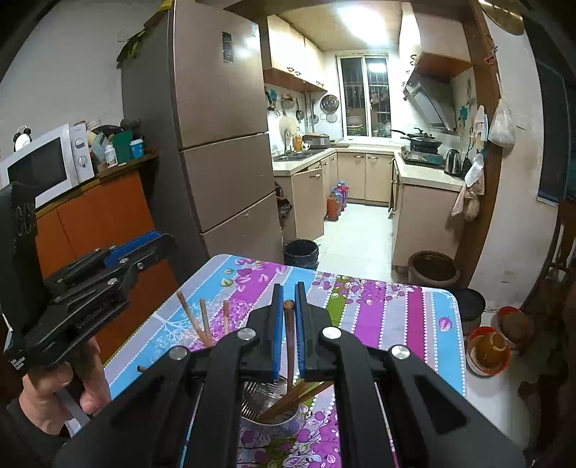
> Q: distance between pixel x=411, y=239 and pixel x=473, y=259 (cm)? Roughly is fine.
around 51 cm
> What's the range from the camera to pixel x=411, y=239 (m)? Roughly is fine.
around 1.45 m
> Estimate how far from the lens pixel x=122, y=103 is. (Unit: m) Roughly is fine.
around 0.81 m
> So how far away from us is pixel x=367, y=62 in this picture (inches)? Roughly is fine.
around 92 in
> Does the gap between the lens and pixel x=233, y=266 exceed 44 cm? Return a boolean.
true
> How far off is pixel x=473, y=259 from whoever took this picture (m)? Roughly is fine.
around 1.05 m
